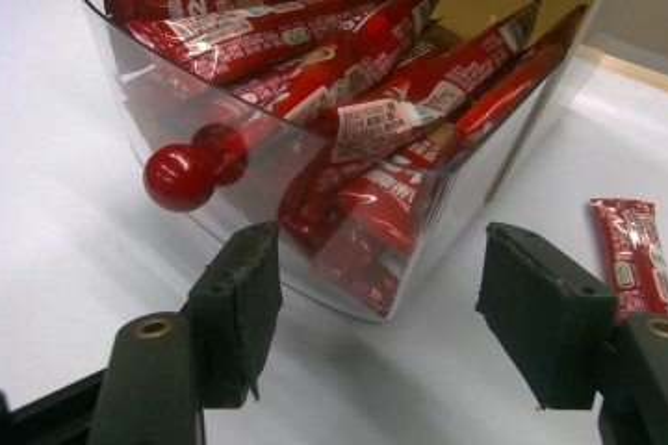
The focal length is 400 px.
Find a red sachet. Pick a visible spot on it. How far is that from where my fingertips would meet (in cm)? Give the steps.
Where the fingertips would meet: at (376, 246), depth ≈ 11.2 cm
Red sachet: at (624, 216), depth ≈ 18.2 cm
Forward = object depth - fingertip depth = 18.2 - 11.2 = 7.0 cm
Right of the fingertips ≈ 11.8 cm
Down from the fingertips ≈ -0.9 cm
Distance = √(forward² + right² + down²) = √(7.0² + 11.8² + (-0.9)²) = 13.7 cm
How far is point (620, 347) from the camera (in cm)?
6.5
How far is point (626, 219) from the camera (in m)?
0.180
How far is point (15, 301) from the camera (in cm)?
13.7
